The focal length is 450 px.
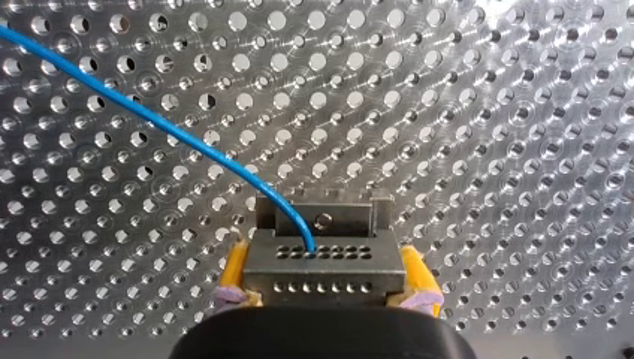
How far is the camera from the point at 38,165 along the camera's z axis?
0.841ft

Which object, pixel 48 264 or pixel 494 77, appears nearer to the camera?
pixel 494 77

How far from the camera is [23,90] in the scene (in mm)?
241

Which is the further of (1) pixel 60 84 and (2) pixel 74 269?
(2) pixel 74 269

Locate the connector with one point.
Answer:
(322, 259)

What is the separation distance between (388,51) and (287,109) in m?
0.06

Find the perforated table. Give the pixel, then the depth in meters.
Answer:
[494, 112], 0.246 meters

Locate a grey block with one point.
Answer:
(322,217)

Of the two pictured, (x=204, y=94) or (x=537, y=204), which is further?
(x=537, y=204)

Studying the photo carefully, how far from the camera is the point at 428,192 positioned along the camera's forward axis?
263mm

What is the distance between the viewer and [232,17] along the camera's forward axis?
0.23m

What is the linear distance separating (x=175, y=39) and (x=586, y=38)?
0.21 m

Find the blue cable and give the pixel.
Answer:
(150, 118)

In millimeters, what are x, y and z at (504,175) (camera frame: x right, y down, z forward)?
(107, -9, 259)

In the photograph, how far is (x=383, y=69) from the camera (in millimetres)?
237

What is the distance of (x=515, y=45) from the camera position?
233 mm

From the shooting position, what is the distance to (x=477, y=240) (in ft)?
0.90

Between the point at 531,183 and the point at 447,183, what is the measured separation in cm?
4.8

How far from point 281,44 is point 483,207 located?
0.15 meters

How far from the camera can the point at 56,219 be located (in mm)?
269

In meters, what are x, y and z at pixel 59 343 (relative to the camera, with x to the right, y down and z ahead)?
(-0.174, 0.101, 0.302)
